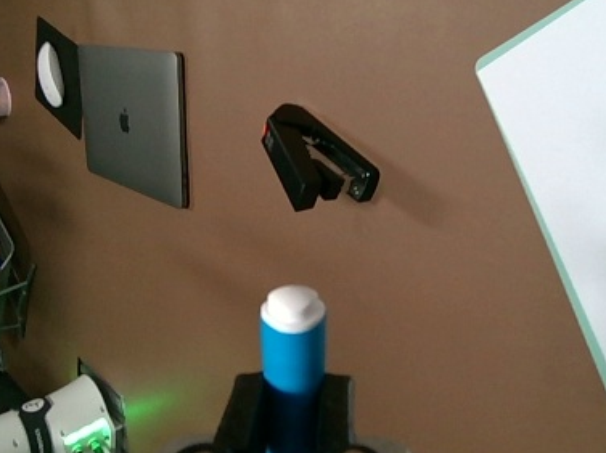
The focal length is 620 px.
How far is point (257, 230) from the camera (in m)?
0.751
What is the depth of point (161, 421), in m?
1.039
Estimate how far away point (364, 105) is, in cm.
59.4
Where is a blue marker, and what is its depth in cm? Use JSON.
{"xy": [293, 314], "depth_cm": 14.4}
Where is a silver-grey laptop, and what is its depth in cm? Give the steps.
Pixel: (132, 89)
Edge pixels: (130, 48), (136, 189)
Size in the image = √((136 - 130)² + (189 - 48)²) = 141 px
True size ≈ 20.9 cm
Depth = focal length × true size / size in the image = 620 × 20.9 / 141 = 91.9 cm
